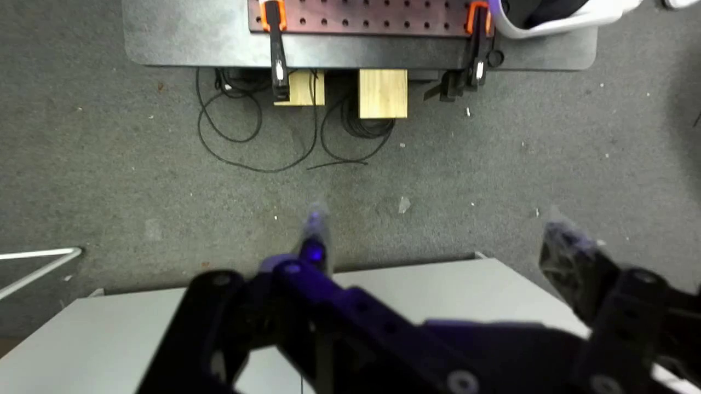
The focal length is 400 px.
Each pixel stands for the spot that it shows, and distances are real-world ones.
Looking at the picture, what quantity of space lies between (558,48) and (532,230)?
93.2cm

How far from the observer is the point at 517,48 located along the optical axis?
461 mm

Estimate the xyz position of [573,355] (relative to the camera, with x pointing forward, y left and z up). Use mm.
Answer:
(84, -46, -33)

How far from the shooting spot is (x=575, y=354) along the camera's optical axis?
7.9 centimetres

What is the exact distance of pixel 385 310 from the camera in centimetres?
9.1

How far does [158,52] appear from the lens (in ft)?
1.383

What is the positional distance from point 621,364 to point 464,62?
0.437 m

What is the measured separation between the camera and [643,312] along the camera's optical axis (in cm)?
9.2

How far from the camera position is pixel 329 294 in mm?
98

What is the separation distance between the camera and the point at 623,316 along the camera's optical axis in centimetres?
9.0

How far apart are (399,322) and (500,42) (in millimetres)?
447

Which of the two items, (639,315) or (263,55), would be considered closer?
(639,315)

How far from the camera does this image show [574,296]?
0.136 metres

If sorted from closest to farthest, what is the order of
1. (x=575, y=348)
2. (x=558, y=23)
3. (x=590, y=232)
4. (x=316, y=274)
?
(x=575, y=348) < (x=316, y=274) < (x=558, y=23) < (x=590, y=232)

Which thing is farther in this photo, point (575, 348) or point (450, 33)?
point (450, 33)

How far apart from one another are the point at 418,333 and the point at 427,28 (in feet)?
1.416

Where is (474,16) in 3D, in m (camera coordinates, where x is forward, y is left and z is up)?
(0.439, -0.132, 0.199)

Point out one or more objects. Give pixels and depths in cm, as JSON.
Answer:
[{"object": "perforated plate", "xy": [367, 25], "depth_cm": 44.1}]
